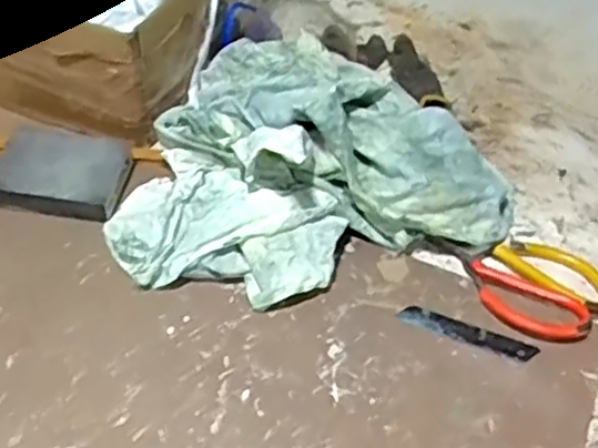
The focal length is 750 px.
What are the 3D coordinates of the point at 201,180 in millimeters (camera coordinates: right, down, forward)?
(-78, -35, 600)

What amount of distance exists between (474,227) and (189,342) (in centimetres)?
24.8

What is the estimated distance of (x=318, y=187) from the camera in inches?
23.86

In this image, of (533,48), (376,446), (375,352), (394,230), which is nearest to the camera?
(376,446)

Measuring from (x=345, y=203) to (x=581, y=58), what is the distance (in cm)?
40.2

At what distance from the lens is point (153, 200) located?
62.3 cm

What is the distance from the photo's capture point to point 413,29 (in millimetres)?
872

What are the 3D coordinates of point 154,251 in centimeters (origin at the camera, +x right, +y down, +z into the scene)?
(-10.9, 2.0, 56.4)

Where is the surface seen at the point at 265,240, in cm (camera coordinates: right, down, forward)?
(-2.5, 1.2, 55.8)

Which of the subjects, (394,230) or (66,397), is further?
(394,230)

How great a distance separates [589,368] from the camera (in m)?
0.529

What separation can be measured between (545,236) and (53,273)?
0.406m

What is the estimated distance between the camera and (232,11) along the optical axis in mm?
772

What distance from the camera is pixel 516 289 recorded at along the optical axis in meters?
0.585

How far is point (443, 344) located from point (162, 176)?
0.273 metres

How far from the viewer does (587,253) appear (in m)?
0.627

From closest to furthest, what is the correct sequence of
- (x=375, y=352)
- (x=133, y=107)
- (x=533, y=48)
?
(x=375, y=352)
(x=133, y=107)
(x=533, y=48)

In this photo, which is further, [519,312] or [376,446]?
[519,312]

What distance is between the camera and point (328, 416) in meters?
0.500

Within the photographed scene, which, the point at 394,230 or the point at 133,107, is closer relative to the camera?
the point at 394,230

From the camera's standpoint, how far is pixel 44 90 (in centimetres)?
69.6

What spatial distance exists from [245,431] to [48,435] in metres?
0.127

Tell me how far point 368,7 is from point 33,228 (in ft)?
1.611
